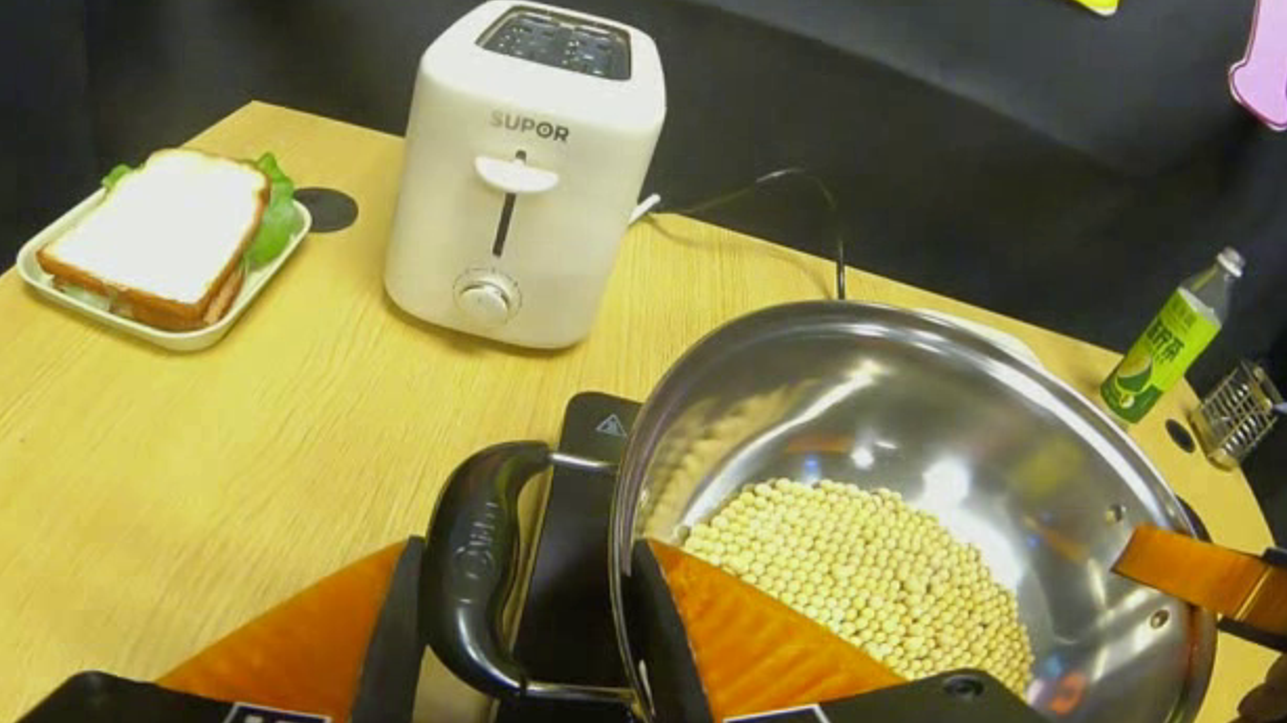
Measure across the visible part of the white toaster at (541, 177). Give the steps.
Physical size ≈ 11.2 cm
Opposite edges: (405, 143), (639, 202)
Size in pixels = √((639 − 405)² + (202 − 143)²) = 241 px
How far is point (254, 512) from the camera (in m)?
0.224
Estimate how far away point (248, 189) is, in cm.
33.9
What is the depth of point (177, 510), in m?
0.213
